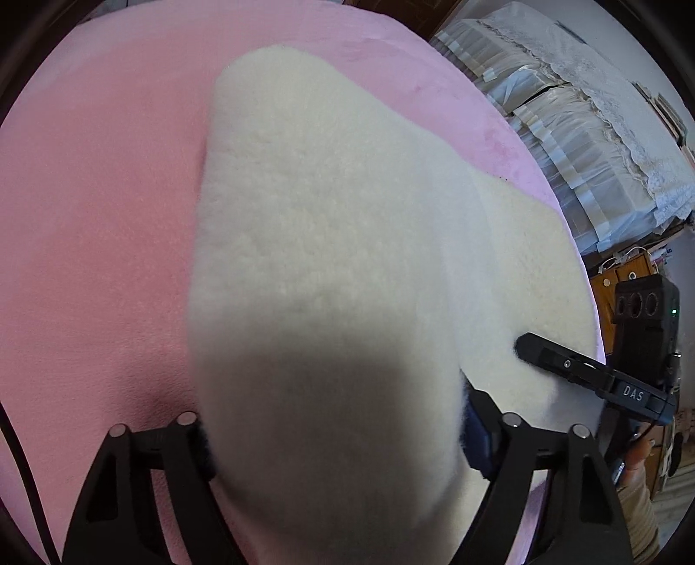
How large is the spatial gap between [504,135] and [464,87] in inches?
7.33

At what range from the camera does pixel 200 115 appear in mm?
168

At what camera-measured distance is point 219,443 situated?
0.078 metres

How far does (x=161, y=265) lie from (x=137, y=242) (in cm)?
2.5

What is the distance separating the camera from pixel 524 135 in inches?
30.26

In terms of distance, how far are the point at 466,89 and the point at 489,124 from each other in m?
0.168

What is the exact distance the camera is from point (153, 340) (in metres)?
0.111

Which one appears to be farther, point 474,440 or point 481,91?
point 481,91

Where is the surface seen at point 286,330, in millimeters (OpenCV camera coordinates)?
(-21, 13, 91)

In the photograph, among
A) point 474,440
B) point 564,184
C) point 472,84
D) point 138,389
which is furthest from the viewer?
point 564,184

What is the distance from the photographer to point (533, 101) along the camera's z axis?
2.233ft

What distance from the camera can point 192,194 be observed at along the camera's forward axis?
14.4 centimetres

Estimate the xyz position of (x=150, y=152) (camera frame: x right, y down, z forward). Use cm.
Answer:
(-14.8, -10.7, 14.0)

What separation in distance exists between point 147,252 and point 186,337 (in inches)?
2.27

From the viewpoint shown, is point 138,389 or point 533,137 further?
point 533,137

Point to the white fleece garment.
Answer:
(330, 270)

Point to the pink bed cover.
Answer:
[96,244]

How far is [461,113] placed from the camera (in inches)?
14.33

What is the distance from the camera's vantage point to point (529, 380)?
5.95 inches
